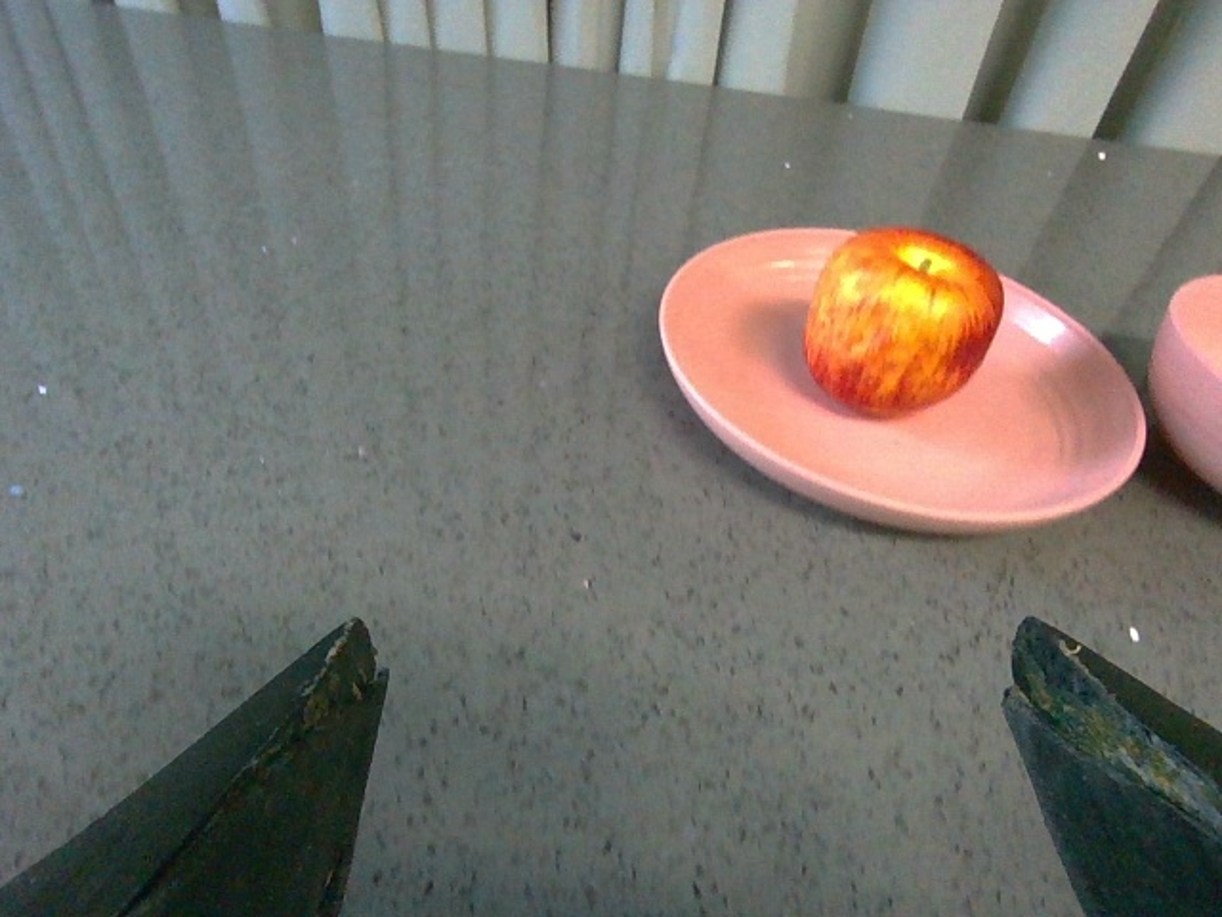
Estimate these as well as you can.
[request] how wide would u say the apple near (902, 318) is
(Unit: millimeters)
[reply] 67
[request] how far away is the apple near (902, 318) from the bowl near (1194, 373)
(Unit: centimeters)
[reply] 11.3
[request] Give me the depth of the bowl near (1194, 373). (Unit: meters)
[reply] 0.277
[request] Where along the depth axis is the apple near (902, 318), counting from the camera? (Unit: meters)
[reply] 0.270
